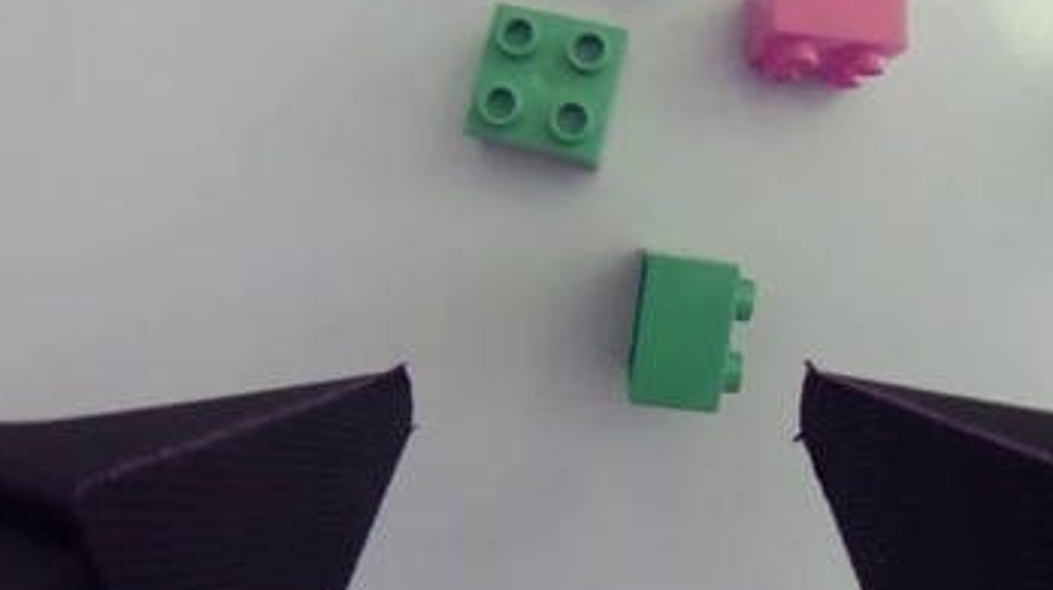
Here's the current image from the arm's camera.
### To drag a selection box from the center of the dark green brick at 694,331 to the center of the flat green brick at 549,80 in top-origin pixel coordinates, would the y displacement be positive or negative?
negative

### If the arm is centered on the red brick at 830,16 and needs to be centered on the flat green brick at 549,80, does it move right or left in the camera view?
left

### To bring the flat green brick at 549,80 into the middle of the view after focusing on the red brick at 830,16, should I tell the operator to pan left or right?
left

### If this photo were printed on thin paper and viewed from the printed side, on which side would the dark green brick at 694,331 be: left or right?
right

